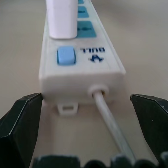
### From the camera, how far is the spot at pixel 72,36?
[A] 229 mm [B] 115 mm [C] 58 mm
[B]

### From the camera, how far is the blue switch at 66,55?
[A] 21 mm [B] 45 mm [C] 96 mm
[C]

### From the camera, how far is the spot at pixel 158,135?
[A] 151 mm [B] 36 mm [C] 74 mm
[C]

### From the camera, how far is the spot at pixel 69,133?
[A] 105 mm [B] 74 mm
[A]

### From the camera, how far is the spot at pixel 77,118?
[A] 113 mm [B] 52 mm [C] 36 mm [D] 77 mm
[A]

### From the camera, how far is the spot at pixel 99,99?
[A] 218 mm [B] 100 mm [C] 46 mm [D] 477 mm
[B]

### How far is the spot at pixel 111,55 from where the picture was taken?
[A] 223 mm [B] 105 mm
[B]

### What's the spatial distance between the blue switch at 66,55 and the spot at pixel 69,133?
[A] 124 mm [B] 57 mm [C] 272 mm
[B]

